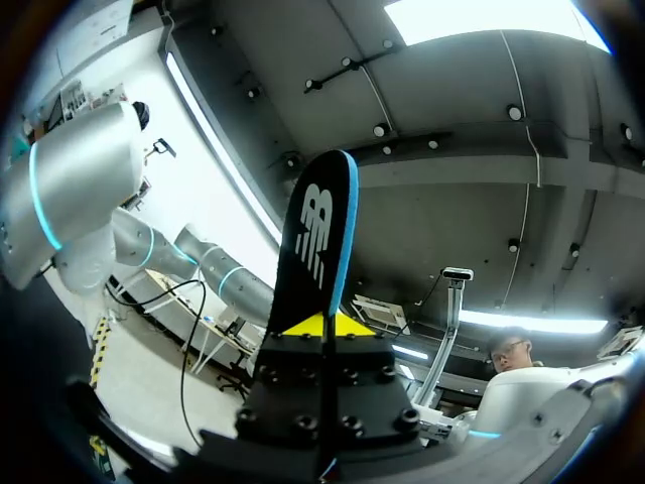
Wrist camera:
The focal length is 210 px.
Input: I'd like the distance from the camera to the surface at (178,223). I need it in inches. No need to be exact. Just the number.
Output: 94
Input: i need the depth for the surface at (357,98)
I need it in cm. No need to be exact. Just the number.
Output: 189
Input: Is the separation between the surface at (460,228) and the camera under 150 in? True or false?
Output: True.
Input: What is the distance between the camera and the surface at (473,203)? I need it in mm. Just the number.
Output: 1856
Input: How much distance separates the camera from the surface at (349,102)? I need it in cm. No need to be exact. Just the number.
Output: 198
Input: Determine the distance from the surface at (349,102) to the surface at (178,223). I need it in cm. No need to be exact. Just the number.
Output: 264
